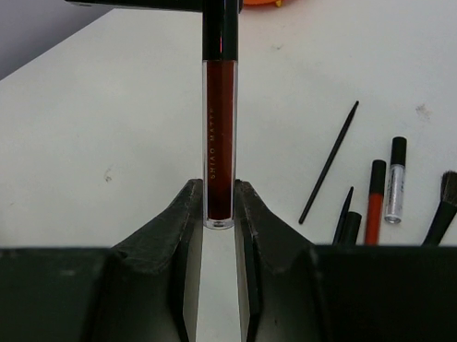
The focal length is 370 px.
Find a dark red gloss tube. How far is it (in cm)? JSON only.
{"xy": [220, 3], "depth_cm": 12.9}
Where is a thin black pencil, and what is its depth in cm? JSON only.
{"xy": [352, 113], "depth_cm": 40.1}
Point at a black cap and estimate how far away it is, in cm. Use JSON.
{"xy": [399, 143], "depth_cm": 36.0}
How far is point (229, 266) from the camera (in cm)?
33.2
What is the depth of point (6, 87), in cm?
54.2
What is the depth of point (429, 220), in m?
0.32
